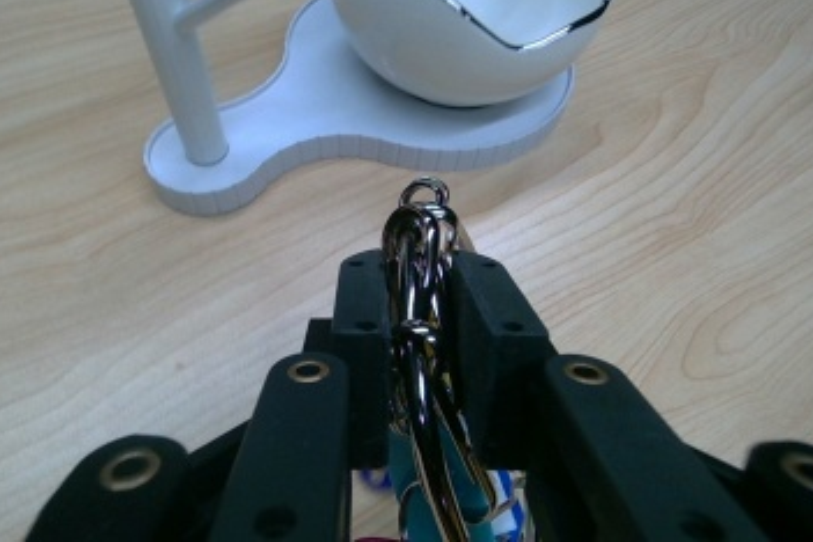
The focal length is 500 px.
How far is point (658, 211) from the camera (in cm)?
25.8
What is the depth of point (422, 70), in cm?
22.4
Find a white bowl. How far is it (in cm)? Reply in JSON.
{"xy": [469, 45], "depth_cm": 20.5}
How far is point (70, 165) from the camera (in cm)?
25.0
